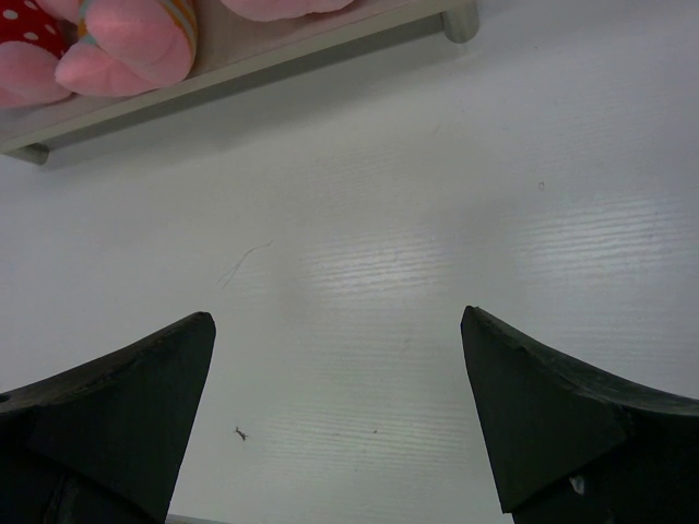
sideways move needed to align with the pink toy at (33, 44)? Answer in centimeters. Reply in plain English. Around 23.0 cm left.
How much farther forward along the tool axis is the pink toy at (33, 44) than the fingertips? Answer in centimeters. Reply in plain English. Still 24.9 cm.
